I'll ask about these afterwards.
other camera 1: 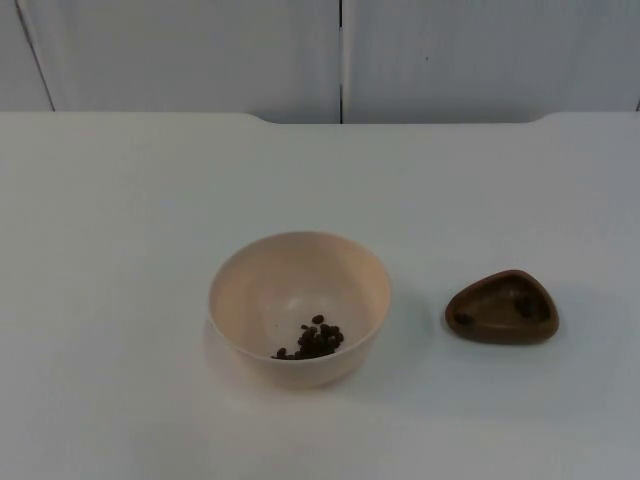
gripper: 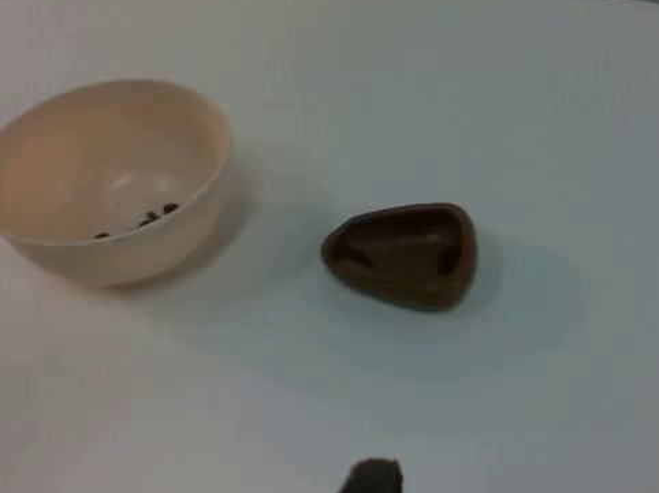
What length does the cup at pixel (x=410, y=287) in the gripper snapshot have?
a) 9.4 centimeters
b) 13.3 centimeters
a)
